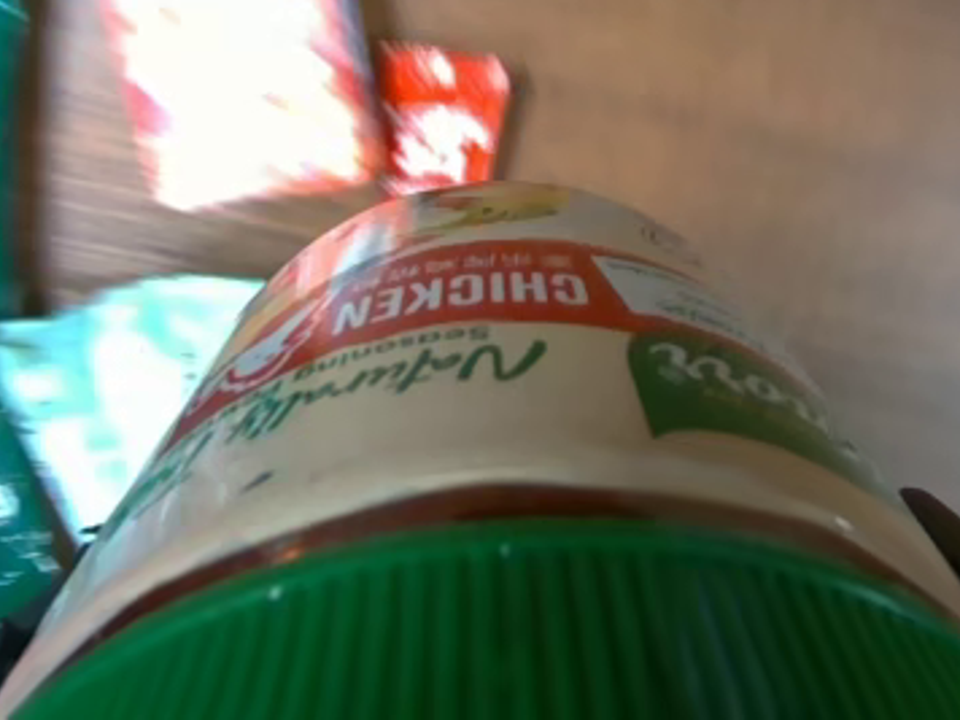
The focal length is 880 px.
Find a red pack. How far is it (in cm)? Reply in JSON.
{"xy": [446, 87], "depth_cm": 23.4}
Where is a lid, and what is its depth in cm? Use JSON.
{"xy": [494, 616], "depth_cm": 5.2}
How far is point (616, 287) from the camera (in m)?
0.09
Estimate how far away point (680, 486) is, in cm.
6.2
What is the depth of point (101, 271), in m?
0.25
